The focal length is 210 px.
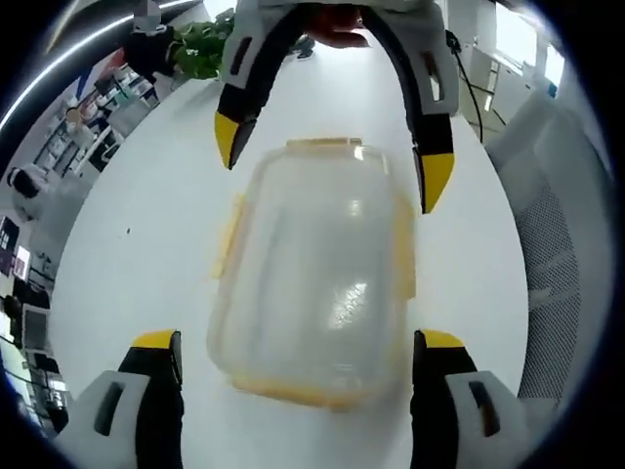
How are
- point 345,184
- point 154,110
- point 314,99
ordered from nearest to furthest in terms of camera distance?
point 345,184
point 314,99
point 154,110

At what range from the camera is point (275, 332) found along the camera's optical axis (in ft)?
0.548

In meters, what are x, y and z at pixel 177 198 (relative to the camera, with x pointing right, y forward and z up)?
(-0.209, 0.278, 0.060)

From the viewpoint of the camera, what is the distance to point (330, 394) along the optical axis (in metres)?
0.134

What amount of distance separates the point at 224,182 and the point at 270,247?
0.135 m

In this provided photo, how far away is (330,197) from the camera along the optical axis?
0.727 feet

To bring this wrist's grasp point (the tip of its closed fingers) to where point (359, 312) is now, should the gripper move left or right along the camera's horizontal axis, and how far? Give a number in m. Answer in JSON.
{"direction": "right", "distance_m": 0.046}

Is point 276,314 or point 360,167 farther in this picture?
point 360,167

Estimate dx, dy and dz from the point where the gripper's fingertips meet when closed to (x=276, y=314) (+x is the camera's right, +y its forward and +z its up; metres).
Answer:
(-0.026, 0.050, -0.019)

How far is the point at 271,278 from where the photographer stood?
191 mm

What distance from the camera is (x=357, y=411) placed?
122 mm

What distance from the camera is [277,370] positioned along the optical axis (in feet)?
0.493

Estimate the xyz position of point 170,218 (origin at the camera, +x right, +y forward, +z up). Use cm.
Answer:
(-20.8, 26.1, 2.8)

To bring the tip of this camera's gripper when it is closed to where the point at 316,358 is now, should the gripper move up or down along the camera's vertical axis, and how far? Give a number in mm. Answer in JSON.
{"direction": "down", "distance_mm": 50}

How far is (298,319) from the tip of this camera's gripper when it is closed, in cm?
5.0

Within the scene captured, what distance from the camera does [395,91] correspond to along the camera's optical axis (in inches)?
12.80

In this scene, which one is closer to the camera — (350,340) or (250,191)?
(350,340)

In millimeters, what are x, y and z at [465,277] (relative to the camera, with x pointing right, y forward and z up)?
(151, 155, -39)

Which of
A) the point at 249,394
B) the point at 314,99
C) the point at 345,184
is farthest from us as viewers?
the point at 314,99

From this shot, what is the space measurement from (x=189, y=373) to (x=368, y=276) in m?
0.210

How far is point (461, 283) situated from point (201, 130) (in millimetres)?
529

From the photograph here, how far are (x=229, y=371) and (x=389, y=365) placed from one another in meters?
0.144

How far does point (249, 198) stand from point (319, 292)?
14.2 centimetres

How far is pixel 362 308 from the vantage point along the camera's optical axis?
0.164 meters

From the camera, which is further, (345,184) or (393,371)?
(345,184)

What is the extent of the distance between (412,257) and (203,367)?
0.764ft

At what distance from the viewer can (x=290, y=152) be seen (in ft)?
0.883
